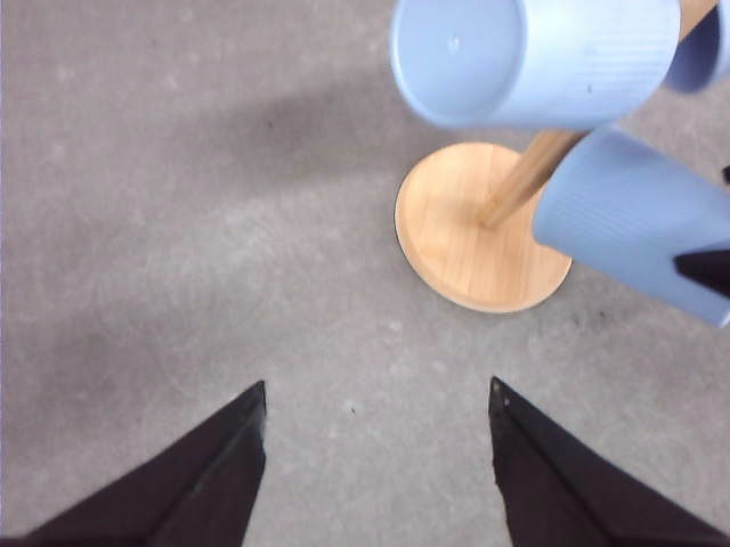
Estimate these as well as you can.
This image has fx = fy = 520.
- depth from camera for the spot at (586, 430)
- 15.3 in
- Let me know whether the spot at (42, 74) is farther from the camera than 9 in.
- yes
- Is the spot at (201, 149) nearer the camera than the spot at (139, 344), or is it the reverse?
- the spot at (139, 344)
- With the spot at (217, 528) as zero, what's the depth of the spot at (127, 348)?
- 10.2 in
